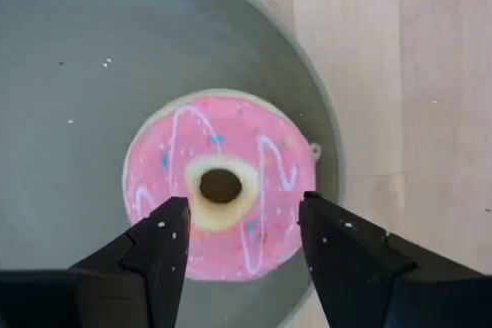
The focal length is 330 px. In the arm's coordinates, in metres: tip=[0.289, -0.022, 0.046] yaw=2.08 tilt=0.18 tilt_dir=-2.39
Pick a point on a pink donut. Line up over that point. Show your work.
Pink donut: pixel (219, 184)
Going straight down, the gripper lands at: (240, 184)
Gap right in the picture ≈ -0.009 m
Gap up in the picture ≈ -0.001 m
Picture right, in the arm's axes = (cos(yaw), sin(yaw)) = (cos(2.08), sin(2.08)) = (-0.487, 0.873)
Picture up, in the arm's axes = (-sin(yaw), cos(yaw)) = (-0.873, -0.487)
Move = gap right × picture right + gap up × picture up = -0.009 × (-0.487, 0.873) + (-0.001) × (-0.873, -0.487) = (0.005, -0.007) m
Target = tip + move = (0.289, -0.022) + (0.005, -0.007) = (0.294, -0.029) m
Distance to move = √(0.005² + (-0.007)²) = 0.009 m
Lined up already (within 0.02 m)? 0.009 < 0.02, so yes
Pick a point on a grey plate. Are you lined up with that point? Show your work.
Grey plate: pixel (10, 117)
Going straight down, the gripper lands at: (240, 184)
Gap right in the picture ≈ -0.108 m
Gap up in the picture ≈ 0.024 m
Picture right, in the arm's axes = (cos(yaw), sin(yaw)) = (cos(2.08), sin(2.08)) = (-0.487, 0.873)
Picture up, in the arm's axes = (-sin(yaw), cos(yaw)) = (-0.873, -0.487)
Move = gap right × picture right + gap up × picture up = -0.108 × (-0.487, 0.873) + 0.024 × (-0.873, -0.487) = (0.032, -0.106) m
Target = tip + move = (0.289, -0.022) + (0.032, -0.106) = (0.321, -0.128) m
Distance to move = √(0.032² + (-0.106)²) = 0.111 m
Lined up (within 0.02 m)? 0.111 ≥ 0.02, so no
